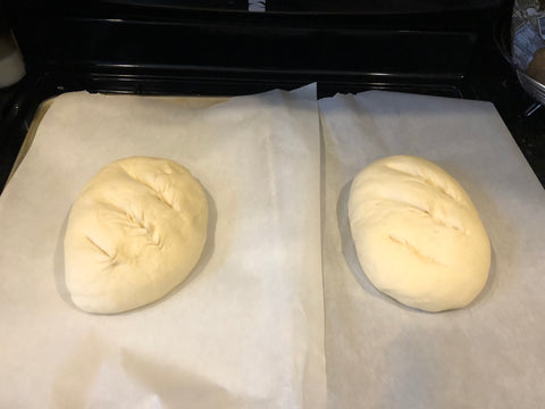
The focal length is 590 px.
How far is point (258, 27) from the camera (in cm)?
76.7
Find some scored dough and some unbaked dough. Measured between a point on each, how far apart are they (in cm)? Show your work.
Scored dough: at (133, 234), depth ≈ 65.0 cm
Unbaked dough: at (418, 234), depth ≈ 66.4 cm
Difference in the image plane ≈ 31.7 cm
Depth difference = 66.4 - 65.0 = 1.4 cm
Straight-line distance = √(difference in the image plane² + depth difference²) = √(31.7² + 1.4²) = 31.7 cm
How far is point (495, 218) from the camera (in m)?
0.739
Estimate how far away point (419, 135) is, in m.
0.818
